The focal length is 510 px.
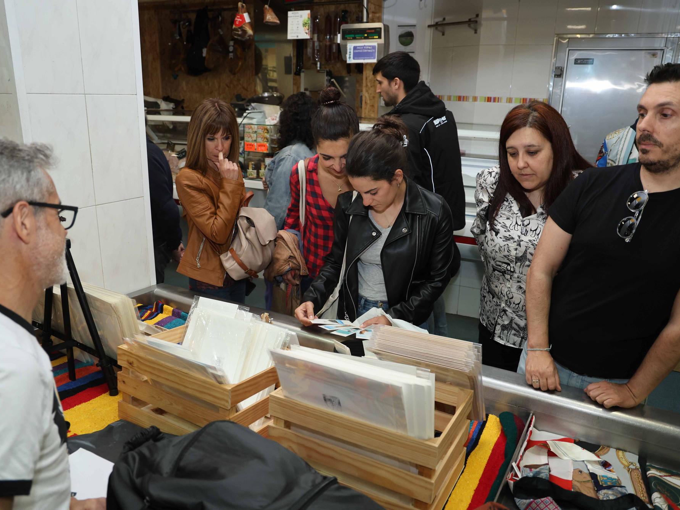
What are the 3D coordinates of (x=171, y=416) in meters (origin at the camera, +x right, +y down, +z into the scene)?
(-0.50, 0.47, 1.49)

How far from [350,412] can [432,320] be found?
149 centimetres

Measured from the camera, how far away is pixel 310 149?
3.33 m

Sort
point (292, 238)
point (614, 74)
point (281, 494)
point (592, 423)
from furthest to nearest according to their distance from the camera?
point (614, 74) > point (292, 238) > point (592, 423) > point (281, 494)

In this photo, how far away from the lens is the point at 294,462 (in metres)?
1.00

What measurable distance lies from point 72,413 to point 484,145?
17.9 feet

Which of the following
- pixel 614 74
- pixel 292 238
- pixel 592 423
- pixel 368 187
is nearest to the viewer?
pixel 592 423

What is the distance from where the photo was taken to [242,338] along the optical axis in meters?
1.48

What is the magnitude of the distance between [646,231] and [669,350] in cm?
35

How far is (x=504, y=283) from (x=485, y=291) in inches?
7.6

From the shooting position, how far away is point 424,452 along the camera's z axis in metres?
1.05

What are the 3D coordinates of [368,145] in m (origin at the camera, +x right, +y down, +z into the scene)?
(0.12, -0.44, 2.05)

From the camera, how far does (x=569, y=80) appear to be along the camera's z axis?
5752 mm

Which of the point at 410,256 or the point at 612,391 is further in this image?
the point at 410,256

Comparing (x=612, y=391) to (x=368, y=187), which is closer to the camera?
(x=612, y=391)

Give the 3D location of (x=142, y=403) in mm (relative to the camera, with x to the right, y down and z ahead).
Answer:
(-613, 460, 1563)

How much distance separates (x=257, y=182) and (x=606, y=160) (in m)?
2.91

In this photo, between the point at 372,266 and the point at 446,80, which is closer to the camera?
the point at 372,266

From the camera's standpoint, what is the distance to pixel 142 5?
27.1 ft

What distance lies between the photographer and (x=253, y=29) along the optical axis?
7728mm

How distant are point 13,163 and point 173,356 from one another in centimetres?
62

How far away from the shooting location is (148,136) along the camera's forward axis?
221 inches

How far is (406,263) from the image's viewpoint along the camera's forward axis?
2092mm
